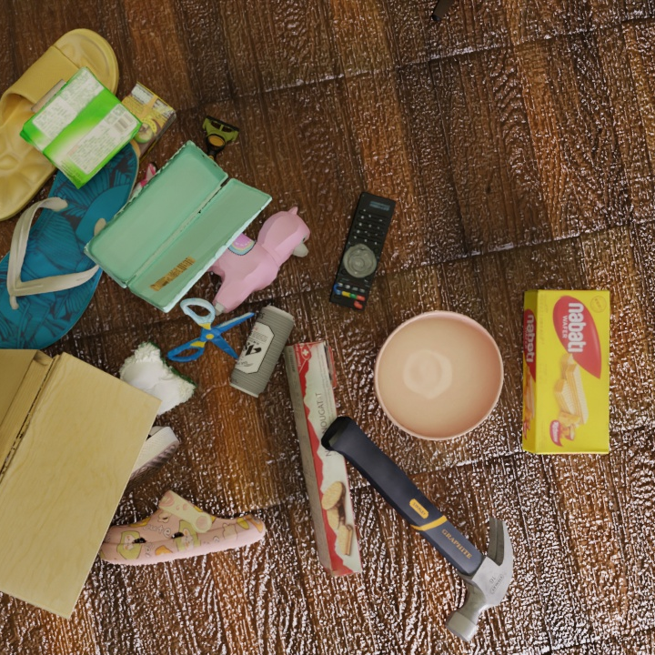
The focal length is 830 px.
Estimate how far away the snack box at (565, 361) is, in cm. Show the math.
Endpoints: (565, 291), (565, 453)
Actual span ≈ 19.9 cm
Span in pixels = 453 - 291 = 162 px
Depth = focal length × actual span / span in pixels = 830 × 19.9 / 162 = 102.0 cm
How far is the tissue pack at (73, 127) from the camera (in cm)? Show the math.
Endpoints: (114, 94), (49, 161)
Actual span ≈ 10.5 cm
Span in pixels = √((114 - 49)² + (161 - 94)²) = 93 px
Depth = focal length × actual span / span in pixels = 830 × 10.5 / 93 = 93.7 cm
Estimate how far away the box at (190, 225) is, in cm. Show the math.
Endpoints: (224, 171), (119, 286)
Actual span ≈ 17.7 cm
Span in pixels = √((224 - 119)² + (286 - 171)²) = 156 px
Depth = focal length × actual span / span in pixels = 830 × 17.7 / 156 = 94.2 cm
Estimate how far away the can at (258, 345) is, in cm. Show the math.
Endpoints: (281, 309), (243, 392)
Actual span ≈ 11.0 cm
Span in pixels = √((281 - 243)² + (392 - 309)²) = 91 px
Depth = focal length × actual span / span in pixels = 830 × 11.0 / 91 = 100.3 cm
